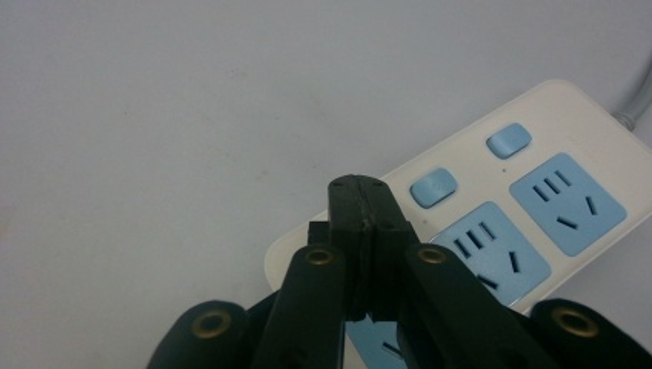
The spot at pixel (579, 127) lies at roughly 15 cm from the camera.
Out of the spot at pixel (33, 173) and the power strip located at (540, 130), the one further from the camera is the spot at pixel (33, 173).
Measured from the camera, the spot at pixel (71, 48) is 21 cm away.
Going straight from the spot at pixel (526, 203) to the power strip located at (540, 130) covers 4 cm.
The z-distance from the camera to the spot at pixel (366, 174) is 17 cm.
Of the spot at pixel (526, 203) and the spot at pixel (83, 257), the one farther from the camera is the spot at pixel (83, 257).
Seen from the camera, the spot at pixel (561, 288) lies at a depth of 15 cm.
